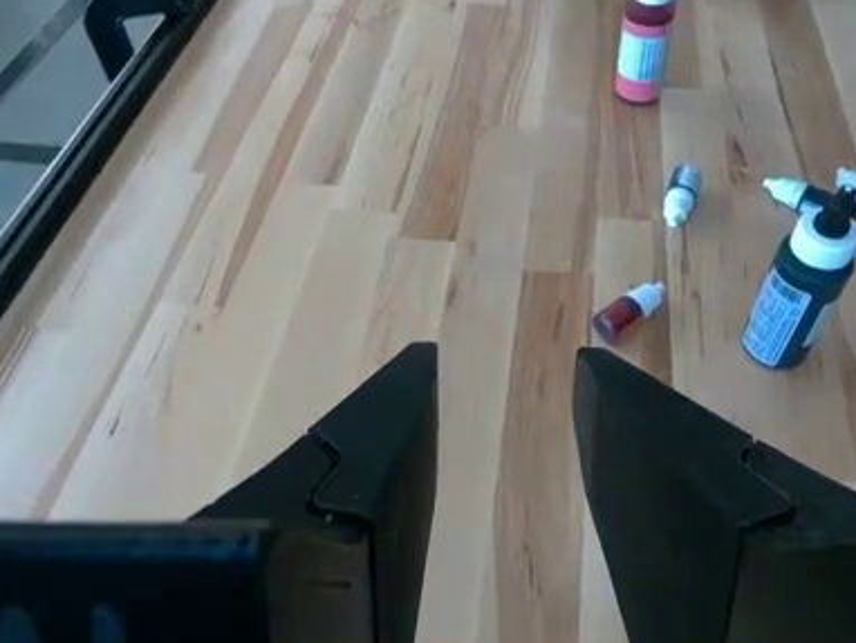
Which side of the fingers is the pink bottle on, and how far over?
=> 0.122 m right, roughly.
